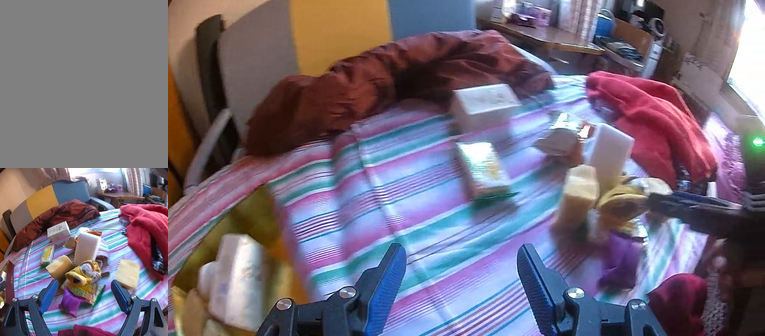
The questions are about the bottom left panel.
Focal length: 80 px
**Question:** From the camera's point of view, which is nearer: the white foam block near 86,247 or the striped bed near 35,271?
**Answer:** white foam block

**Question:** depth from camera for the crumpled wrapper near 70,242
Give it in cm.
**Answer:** 26.0

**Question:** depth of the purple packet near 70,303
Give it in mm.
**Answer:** 141

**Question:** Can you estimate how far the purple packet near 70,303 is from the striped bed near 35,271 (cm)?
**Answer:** 20.9

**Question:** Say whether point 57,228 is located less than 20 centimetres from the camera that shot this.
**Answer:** no

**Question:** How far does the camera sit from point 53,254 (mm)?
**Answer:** 301

